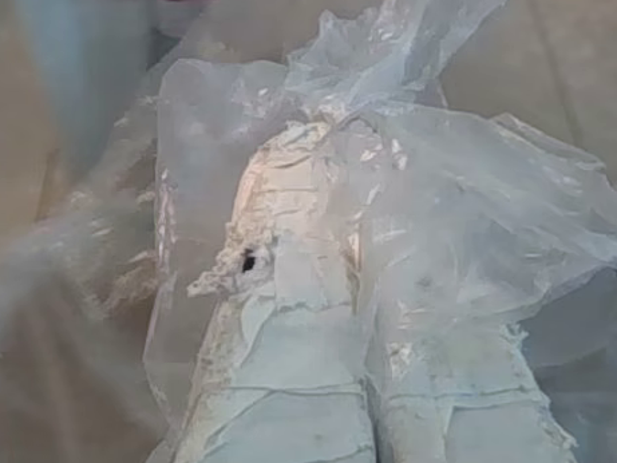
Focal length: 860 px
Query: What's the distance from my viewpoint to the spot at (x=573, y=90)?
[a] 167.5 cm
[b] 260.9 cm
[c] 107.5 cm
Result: [c]
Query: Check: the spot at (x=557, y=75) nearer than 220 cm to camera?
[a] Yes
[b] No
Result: [a]
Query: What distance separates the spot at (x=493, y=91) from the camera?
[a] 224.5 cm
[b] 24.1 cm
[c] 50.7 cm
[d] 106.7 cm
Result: [d]
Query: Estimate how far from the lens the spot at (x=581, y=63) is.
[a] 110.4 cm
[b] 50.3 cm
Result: [a]
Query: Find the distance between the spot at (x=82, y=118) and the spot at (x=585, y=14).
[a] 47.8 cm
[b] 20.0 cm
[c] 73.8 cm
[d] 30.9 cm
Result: [c]
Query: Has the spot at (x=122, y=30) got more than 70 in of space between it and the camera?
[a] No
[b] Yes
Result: [a]
